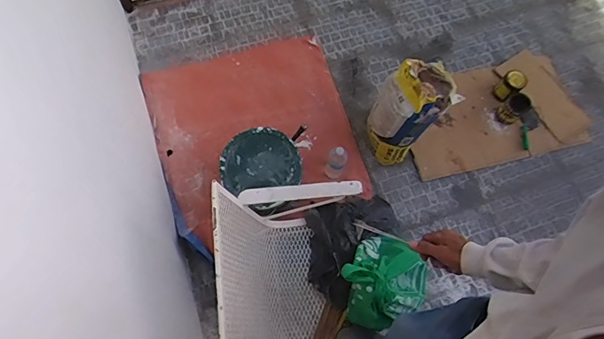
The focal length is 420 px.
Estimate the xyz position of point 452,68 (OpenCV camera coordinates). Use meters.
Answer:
(0.784, -0.528, 2.168)

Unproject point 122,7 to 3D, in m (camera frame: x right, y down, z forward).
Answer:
(-0.860, -0.778, 1.996)

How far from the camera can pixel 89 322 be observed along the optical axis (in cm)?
149.2

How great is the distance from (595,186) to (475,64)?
2.657 feet

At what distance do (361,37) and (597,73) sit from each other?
3.953 ft

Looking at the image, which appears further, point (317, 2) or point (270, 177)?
point (317, 2)

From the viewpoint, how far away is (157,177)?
5.773ft

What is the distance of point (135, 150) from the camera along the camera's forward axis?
172.9 cm

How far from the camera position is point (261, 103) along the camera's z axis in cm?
192.3

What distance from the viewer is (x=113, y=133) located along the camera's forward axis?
1.676m

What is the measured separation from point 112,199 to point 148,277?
34.1 centimetres

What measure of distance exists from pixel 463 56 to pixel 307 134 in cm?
93.5

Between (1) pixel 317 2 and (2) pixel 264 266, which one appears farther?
(1) pixel 317 2

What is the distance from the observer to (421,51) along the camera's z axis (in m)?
2.211

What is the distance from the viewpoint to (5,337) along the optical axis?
4.305 feet

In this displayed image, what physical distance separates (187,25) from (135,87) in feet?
1.500

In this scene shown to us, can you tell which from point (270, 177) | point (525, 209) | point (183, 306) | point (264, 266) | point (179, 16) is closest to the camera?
point (264, 266)

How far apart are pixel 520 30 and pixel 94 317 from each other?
2403mm

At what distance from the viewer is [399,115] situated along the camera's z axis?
1.499m

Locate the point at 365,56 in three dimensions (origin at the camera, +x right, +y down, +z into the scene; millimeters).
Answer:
(317, -568, 2079)

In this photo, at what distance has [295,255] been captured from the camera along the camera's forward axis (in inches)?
56.51

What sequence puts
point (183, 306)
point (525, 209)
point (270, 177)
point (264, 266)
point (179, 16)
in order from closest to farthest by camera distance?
1. point (264, 266)
2. point (270, 177)
3. point (183, 306)
4. point (525, 209)
5. point (179, 16)

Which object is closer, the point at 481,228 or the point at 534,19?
the point at 481,228
